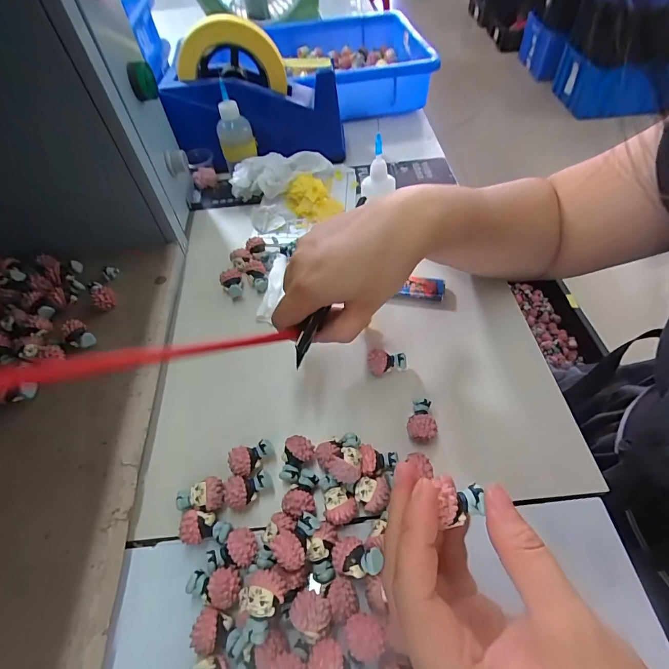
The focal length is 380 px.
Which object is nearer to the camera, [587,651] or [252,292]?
[587,651]

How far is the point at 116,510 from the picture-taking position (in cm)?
23.4

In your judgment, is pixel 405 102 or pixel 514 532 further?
pixel 405 102

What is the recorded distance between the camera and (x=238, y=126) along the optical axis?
1.372ft

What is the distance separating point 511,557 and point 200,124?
1.605 ft

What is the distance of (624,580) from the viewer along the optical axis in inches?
8.17

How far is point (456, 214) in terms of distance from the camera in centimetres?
24.8

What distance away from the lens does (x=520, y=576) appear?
139 mm

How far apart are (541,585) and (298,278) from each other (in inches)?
7.27

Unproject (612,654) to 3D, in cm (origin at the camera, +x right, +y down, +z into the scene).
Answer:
(9.1, 10.4, 12.5)

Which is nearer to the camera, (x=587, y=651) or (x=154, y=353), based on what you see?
(x=587, y=651)

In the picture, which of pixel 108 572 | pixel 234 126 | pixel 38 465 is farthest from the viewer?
pixel 234 126

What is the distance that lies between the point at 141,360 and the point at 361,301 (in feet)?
0.418

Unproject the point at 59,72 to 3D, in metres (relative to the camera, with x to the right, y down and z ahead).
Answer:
(-0.199, -0.189, 0.277)

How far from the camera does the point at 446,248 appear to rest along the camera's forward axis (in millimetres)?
257

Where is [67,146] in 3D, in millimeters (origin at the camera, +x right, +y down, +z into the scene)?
(-243, -172, 349)

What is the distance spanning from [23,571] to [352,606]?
0.617 feet

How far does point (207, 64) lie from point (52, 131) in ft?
0.649

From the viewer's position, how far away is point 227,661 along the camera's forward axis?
0.193 meters

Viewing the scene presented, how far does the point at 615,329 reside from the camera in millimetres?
799

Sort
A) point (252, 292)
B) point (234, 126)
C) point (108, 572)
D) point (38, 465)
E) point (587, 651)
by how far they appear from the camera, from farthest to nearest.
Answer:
point (234, 126)
point (252, 292)
point (38, 465)
point (108, 572)
point (587, 651)

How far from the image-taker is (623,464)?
0.289m

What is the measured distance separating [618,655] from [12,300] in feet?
1.471
